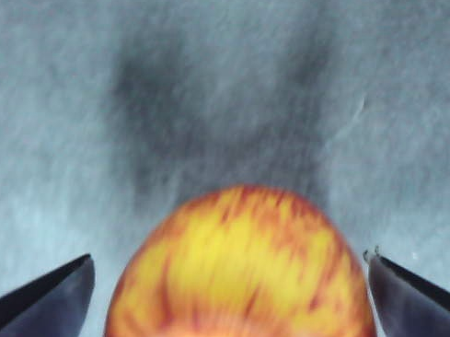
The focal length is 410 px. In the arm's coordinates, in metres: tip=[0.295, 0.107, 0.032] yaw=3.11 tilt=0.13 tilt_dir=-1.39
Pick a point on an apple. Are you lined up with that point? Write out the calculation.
Apple: pixel (238, 296)
Going straight down, the gripper lands at: (236, 264)
Error right in the image ~ 0.002 m
Error up in the image ~ 0.011 m (as if seen from straight overhead; perspective puts the point's pixel below the landing spot)
Image right, in the arm's axes = (cos(yaw), sin(yaw)) = (cos(3.11), sin(3.11)) = (-1.000, 0.032)
Image up, in the arm's axes = (-sin(yaw), cos(yaw)) = (-0.032, -1.000)
Move = error right * image right + error up * image up = 0.002 * (-1.000, 0.032) + 0.011 * (-0.032, -1.000) = (-0.002, -0.011) m
New position = tip + move = (0.295, 0.107) + (-0.002, -0.011) = (0.293, 0.096) m
Distance to move = sqrt((-0.002)**2 + (-0.011)**2) = 0.011 m
Lined up (within 0.02 m)? 0.011 < 0.02, so yes
